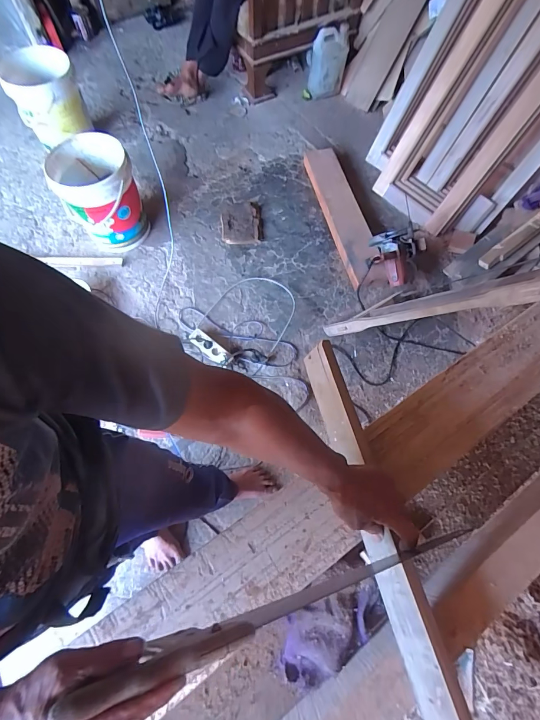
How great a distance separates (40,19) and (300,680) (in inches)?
116.22

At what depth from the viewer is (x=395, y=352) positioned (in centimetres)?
149.7

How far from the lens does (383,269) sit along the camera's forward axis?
5.005 feet

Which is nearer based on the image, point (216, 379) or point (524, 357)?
point (216, 379)

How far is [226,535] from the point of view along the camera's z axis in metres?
0.587

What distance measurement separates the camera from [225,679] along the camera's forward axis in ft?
1.957

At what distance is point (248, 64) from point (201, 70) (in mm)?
252

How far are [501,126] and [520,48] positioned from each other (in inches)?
11.09

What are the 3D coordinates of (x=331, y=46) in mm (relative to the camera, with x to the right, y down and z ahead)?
(311, -1598, 1844)

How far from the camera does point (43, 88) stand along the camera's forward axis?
1.511 m

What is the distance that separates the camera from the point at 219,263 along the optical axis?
1627 millimetres

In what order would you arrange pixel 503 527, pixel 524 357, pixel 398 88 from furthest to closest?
pixel 398 88
pixel 524 357
pixel 503 527

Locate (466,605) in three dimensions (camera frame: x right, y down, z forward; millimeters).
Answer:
(295, 370, 544)

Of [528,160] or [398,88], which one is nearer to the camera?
[528,160]

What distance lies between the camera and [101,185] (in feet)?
4.332

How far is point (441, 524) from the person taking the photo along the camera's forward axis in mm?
695

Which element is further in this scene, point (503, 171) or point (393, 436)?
point (503, 171)

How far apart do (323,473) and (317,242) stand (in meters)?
1.423

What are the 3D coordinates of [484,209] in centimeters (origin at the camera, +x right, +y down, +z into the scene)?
(97.6, -68.6, 164.7)

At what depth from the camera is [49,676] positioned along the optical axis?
30.2cm

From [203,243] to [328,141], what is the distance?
88.2 centimetres

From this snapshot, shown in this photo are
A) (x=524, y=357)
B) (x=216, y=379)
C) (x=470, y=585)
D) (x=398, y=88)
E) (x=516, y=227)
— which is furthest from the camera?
(x=398, y=88)

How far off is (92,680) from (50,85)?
6.622 ft
